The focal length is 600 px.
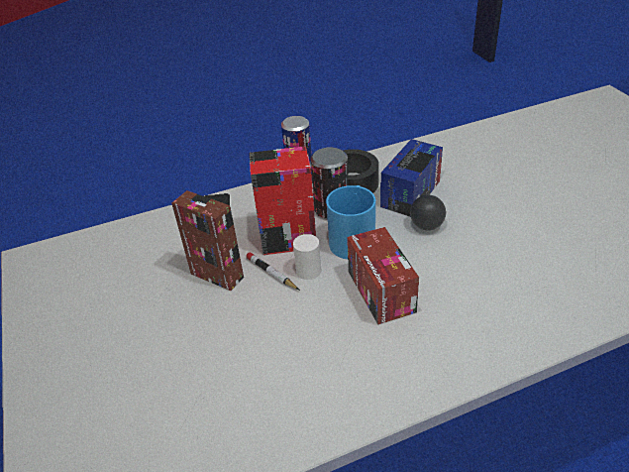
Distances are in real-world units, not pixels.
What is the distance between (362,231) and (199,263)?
0.27 metres

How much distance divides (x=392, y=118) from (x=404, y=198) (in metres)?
1.61

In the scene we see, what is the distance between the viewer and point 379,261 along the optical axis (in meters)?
0.92

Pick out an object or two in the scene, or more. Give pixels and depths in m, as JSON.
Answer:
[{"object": "box", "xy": [382, 275], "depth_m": 0.893}, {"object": "marker", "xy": [270, 270], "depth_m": 1.016}, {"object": "can", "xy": [327, 176], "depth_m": 1.057}]

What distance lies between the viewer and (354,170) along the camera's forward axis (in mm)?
1232

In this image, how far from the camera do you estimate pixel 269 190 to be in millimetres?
975

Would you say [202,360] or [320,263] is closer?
[202,360]

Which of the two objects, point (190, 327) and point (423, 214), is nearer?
point (190, 327)

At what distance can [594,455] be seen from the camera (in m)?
1.40

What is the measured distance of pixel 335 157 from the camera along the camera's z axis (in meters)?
1.06

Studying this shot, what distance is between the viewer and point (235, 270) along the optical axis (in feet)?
3.25

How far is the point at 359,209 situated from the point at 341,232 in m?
0.08

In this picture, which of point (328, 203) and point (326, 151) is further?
point (326, 151)

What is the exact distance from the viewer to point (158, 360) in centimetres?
90.1

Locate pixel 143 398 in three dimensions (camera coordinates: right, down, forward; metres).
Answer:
(-0.239, 0.226, 0.852)

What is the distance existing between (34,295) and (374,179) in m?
0.64

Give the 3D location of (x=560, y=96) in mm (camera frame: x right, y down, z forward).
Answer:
(1117, -633, 2702)

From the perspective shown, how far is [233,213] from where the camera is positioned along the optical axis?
115.8 cm
